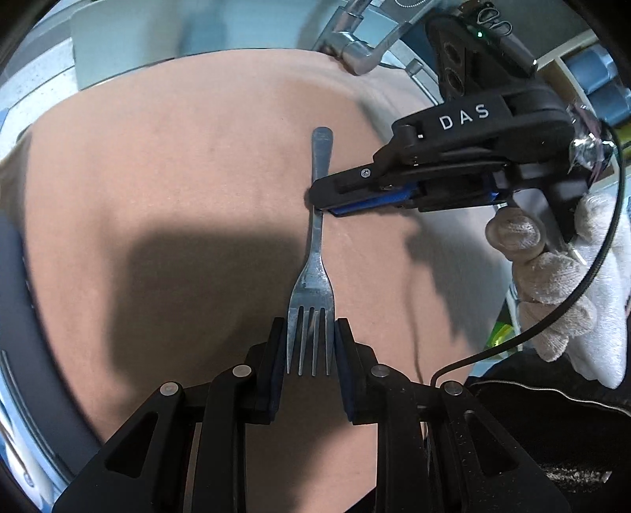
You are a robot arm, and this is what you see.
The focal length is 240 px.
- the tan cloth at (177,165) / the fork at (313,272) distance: 4 inches.
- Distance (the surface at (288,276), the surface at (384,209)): 4 inches.
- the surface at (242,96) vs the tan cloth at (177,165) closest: The tan cloth at (177,165).
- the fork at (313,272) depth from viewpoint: 5 inches.
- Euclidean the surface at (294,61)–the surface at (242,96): 4 inches.
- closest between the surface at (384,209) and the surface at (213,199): The surface at (213,199).
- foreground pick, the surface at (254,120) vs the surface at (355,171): The surface at (355,171).
